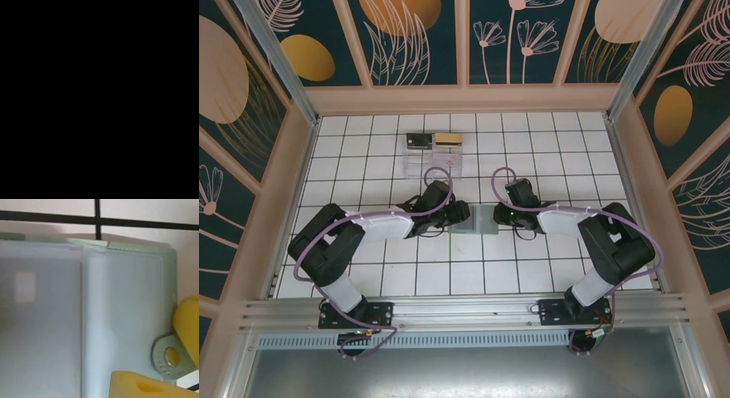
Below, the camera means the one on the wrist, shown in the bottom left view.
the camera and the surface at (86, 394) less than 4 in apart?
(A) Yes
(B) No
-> (B) No
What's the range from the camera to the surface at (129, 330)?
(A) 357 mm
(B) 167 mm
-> (B) 167 mm
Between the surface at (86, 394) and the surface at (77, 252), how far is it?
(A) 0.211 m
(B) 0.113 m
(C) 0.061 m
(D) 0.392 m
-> (C) 0.061 m
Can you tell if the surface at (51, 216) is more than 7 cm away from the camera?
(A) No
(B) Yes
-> (B) Yes
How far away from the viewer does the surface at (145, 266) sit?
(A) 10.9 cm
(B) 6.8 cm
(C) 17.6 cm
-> (C) 17.6 cm
